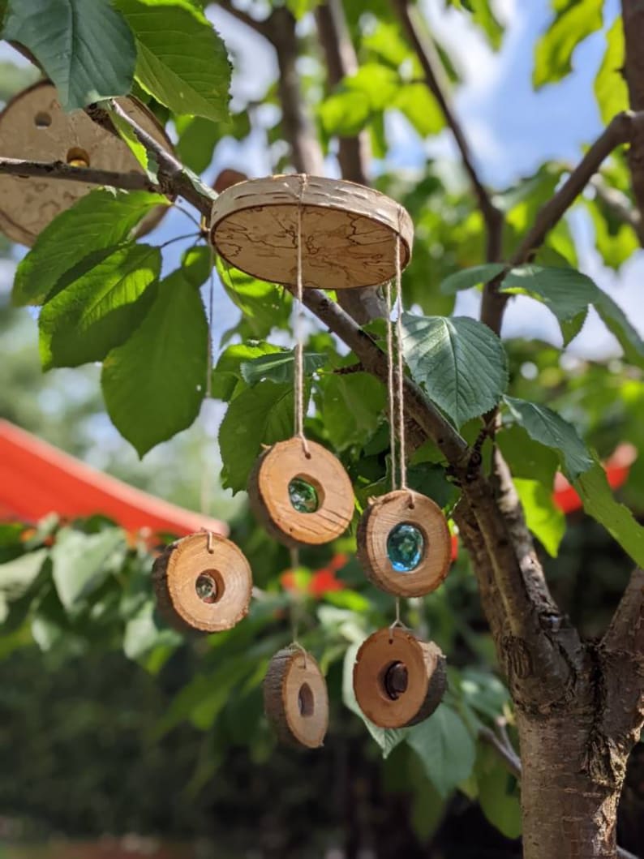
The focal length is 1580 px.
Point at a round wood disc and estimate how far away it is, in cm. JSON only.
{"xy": [326, 231], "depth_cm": 72.2}
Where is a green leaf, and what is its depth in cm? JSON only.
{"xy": [160, 368], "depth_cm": 89.9}
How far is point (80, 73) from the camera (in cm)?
66.2
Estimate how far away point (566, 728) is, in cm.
78.6
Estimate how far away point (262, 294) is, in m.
0.875
